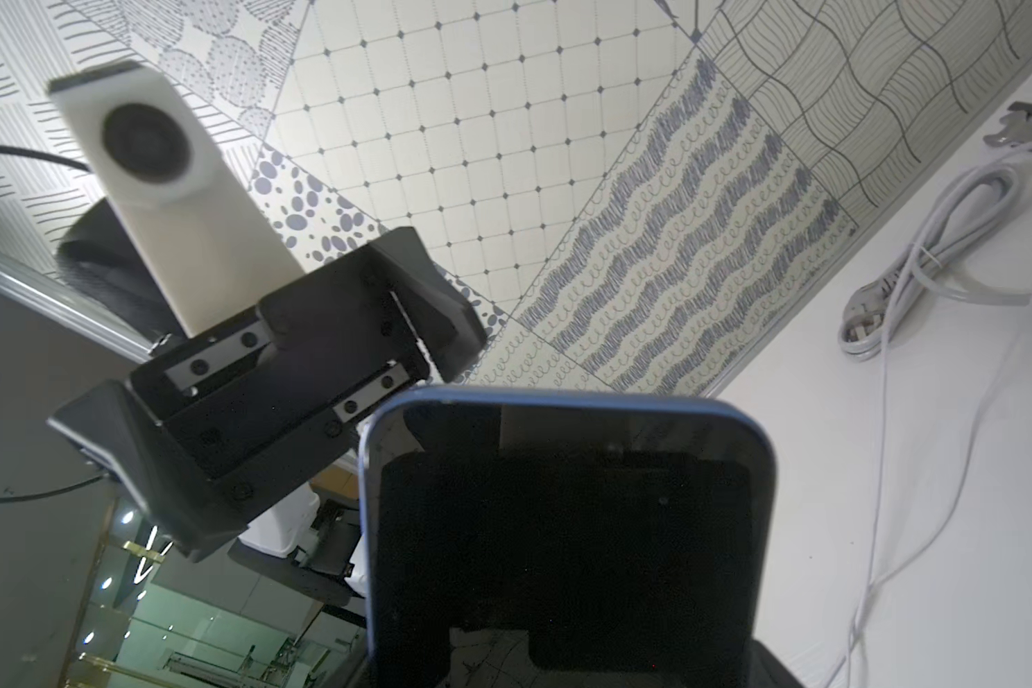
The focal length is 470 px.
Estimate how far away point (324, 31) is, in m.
0.482
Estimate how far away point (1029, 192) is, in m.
0.378
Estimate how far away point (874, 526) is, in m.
0.358
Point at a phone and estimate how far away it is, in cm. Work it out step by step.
Location: (565, 519)
Endpoints: (369, 608), (754, 608)
Size in pixels = 754 - 369 = 385 px
Real size ≈ 6.9 cm
Distance from the camera = focal length × real size / size in pixels = 470 × 6.9 / 385 = 8.4 cm
